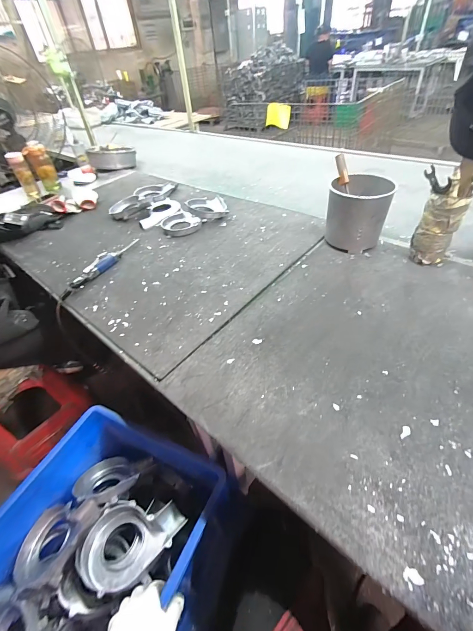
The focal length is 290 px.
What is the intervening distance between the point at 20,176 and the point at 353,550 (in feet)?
6.334

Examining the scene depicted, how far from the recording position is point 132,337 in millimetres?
719

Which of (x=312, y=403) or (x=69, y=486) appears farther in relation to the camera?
(x=69, y=486)

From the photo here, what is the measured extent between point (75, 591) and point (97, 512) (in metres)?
0.140

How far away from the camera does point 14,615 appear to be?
0.595 metres

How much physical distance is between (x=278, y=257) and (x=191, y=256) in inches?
11.13

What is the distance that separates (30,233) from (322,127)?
216.5 centimetres

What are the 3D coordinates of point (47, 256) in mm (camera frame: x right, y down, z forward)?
(-685, -215, 1064)

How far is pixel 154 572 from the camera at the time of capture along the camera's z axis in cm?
61.3

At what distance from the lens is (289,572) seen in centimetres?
59.2

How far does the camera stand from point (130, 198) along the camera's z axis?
1.260 m

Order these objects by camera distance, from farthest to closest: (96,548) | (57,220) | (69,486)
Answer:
(57,220), (69,486), (96,548)

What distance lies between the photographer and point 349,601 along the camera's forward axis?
871mm

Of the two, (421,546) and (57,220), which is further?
(57,220)

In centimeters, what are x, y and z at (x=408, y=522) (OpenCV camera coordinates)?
(24.0, 28.9, 41.1)

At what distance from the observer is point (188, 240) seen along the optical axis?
1.047 meters

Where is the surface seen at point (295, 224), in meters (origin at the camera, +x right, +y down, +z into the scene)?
(0.212, -0.326, 1.056)

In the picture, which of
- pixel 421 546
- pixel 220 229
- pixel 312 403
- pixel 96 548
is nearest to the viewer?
pixel 421 546

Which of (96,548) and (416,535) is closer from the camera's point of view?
(416,535)

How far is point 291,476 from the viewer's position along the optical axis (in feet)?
1.508

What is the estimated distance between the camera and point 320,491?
17.46 inches

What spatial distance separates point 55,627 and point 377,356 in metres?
0.835

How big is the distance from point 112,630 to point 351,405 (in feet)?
1.745
